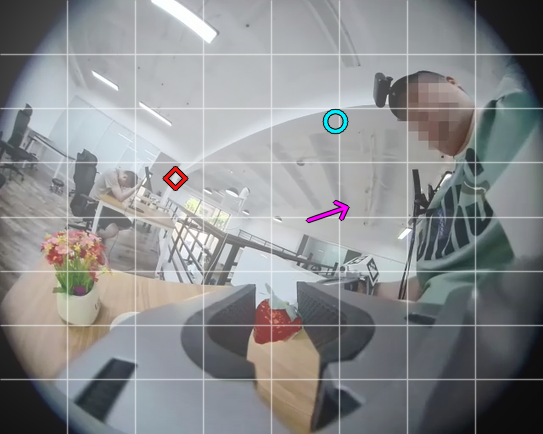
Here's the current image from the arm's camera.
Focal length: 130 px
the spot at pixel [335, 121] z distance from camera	2.7 feet.
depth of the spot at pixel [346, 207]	16.6 feet.
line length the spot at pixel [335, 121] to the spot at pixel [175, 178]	16.6 feet.
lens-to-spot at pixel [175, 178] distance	12.6 feet.
